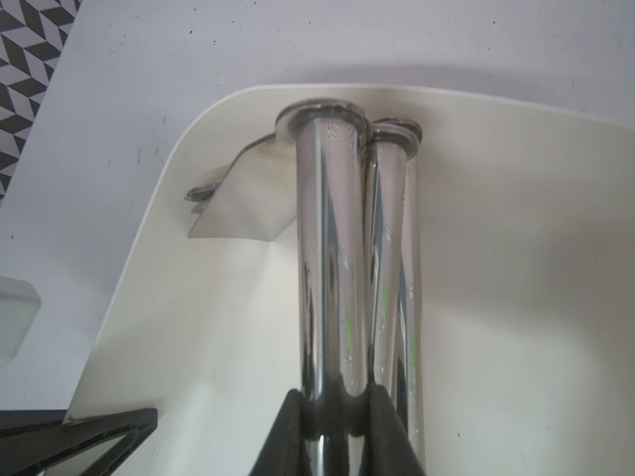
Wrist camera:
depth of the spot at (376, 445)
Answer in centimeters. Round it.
7 centimeters.
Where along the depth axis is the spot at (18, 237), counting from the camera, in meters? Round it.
0.30 meters.
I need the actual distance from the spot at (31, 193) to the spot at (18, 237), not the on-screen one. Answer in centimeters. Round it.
5 centimeters.
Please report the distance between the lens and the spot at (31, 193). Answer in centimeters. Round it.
31 centimeters.
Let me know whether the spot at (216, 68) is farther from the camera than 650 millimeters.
No.
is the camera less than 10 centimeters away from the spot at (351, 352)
Yes.
